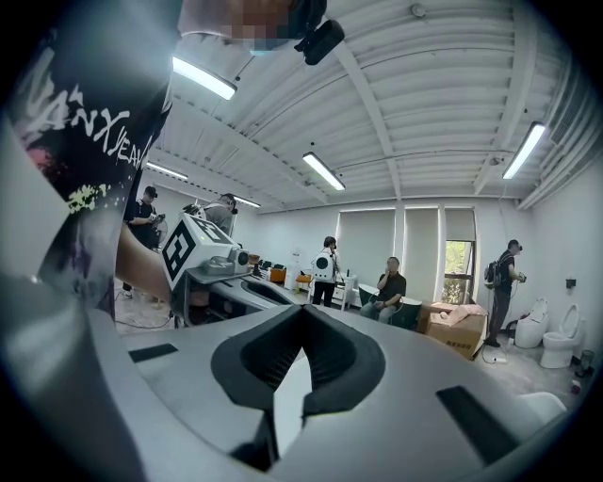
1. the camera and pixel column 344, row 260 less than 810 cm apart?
Yes
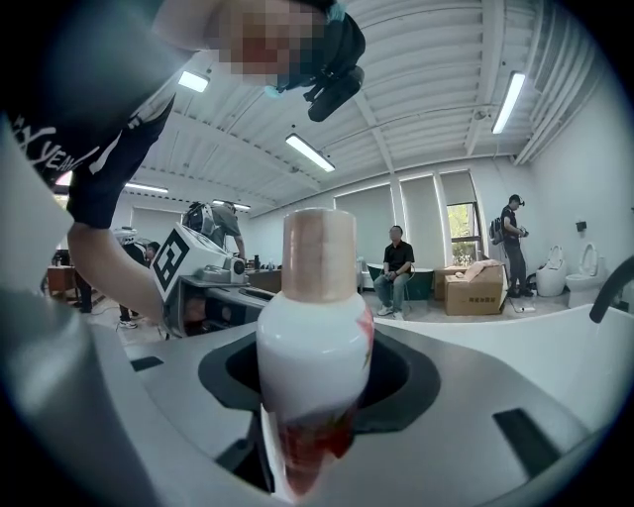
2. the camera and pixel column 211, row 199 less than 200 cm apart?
No
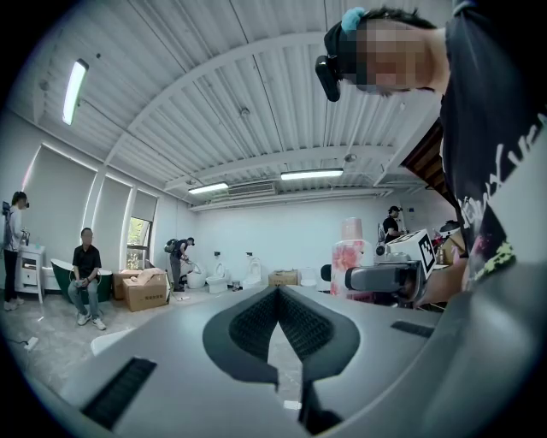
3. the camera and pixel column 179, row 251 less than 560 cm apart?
Yes
